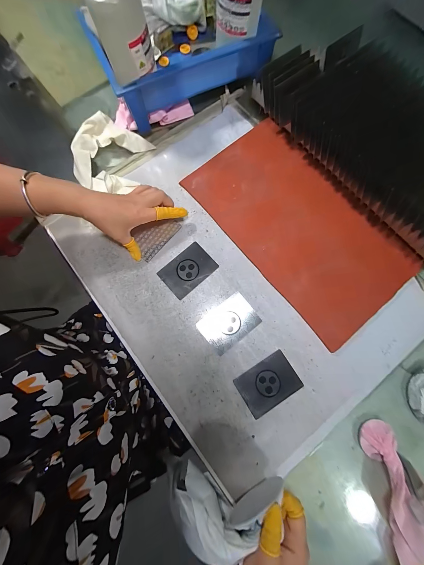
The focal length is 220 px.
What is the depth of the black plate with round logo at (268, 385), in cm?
32.1
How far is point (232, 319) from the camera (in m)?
0.340
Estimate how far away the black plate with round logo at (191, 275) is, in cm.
36.2
